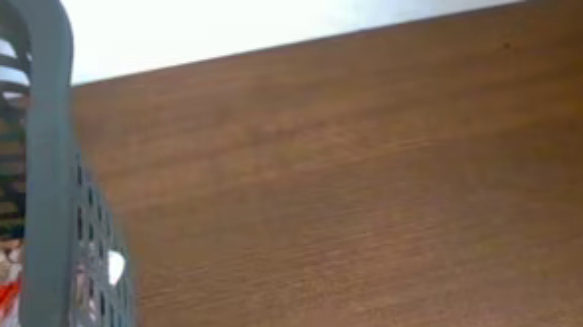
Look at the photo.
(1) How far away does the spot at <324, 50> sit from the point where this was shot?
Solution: Approximately 66.1cm.
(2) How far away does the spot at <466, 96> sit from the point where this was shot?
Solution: Approximately 62.4cm.
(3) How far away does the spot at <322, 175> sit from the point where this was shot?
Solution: Approximately 59.0cm.
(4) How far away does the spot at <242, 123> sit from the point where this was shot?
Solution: Approximately 62.3cm.
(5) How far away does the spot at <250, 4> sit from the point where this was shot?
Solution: Approximately 61.7cm.
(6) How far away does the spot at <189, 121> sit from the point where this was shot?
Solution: Approximately 62.8cm.
